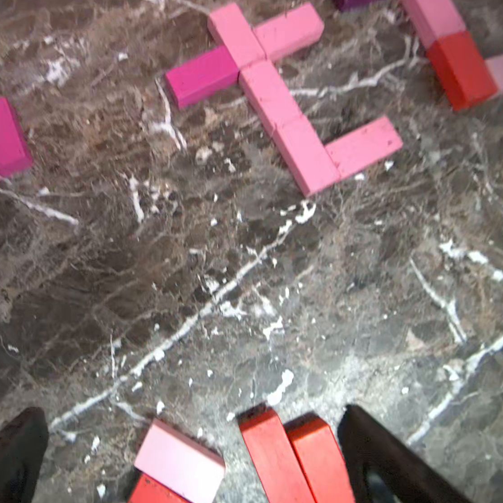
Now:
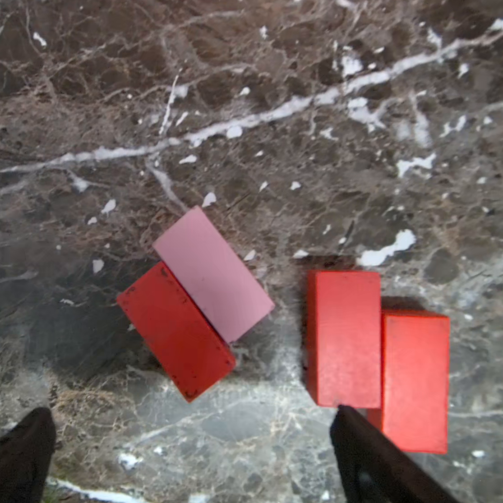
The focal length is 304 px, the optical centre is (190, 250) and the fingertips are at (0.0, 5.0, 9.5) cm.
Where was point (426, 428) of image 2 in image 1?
out of view
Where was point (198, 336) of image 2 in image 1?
out of view
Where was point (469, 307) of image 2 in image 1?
[343, 402]
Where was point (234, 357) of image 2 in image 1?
out of view
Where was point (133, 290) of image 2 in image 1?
out of view
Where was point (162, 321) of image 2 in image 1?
out of view
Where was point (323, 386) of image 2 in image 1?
out of view
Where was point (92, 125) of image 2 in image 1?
[66, 391]
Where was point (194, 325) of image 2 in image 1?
out of view
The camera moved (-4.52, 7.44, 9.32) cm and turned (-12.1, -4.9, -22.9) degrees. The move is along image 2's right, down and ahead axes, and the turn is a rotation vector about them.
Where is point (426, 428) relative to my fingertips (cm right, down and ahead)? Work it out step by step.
Match in image 1: out of view, so can't triangulate
Depth ≈ 14.0 cm
Right of the camera ≈ 11.0 cm
Down from the camera ≈ 7.7 cm
Offset = (right, down, depth) - fingertips = (11.0, 7.7, 14.0) - (0.0, 5.0, 9.5) = (11.0, 2.7, 4.5) cm
Is that point where the fingertips would close? no
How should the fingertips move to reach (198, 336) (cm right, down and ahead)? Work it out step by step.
Match in image 1: out of view, so can't triangulate
Depth ≈ 14.7 cm
Right of the camera ≈ 0.4 cm
Down from the camera ≈ 3.9 cm
Offset = (right, down, depth) - fingertips = (0.4, 3.9, 14.7) - (0.0, 5.0, 9.5) = (0.4, -1.1, 5.2) cm
Is that point where the fingertips would close? no
